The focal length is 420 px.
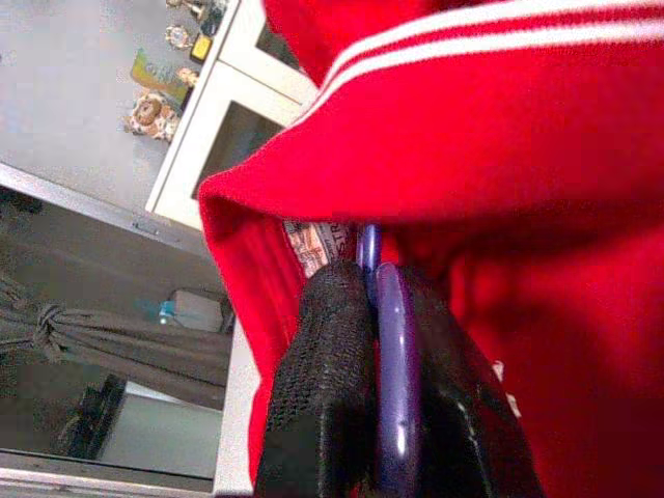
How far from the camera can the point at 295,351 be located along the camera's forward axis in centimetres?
6.8

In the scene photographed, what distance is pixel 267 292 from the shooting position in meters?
0.12

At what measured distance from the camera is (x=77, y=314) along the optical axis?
115.2 centimetres

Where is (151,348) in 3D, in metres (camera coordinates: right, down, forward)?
(-0.517, 0.276, 1.187)

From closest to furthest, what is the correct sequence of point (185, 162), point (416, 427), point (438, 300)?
point (416, 427)
point (438, 300)
point (185, 162)

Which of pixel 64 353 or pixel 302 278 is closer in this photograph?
pixel 302 278

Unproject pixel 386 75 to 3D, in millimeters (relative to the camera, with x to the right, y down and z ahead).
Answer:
(10, -35, 85)

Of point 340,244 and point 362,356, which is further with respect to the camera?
point 340,244

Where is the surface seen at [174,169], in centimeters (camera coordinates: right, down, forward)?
(-35.3, -17.8, 92.5)

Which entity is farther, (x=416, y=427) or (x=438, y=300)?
(x=438, y=300)

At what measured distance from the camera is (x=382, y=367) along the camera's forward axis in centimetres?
6.0

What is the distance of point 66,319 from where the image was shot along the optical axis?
1.13 m

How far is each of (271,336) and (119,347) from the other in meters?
1.23

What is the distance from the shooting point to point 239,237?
12.7 cm

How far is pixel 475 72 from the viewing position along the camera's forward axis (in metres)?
0.07

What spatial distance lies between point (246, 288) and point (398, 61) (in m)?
0.07

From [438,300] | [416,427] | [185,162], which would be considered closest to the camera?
[416,427]

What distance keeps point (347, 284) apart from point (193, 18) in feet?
4.31

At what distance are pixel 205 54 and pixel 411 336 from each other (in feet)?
3.98

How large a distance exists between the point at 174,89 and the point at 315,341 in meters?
1.27

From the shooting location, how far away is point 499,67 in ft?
0.23

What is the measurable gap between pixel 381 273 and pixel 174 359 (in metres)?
1.27

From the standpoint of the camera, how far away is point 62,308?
45.17 inches
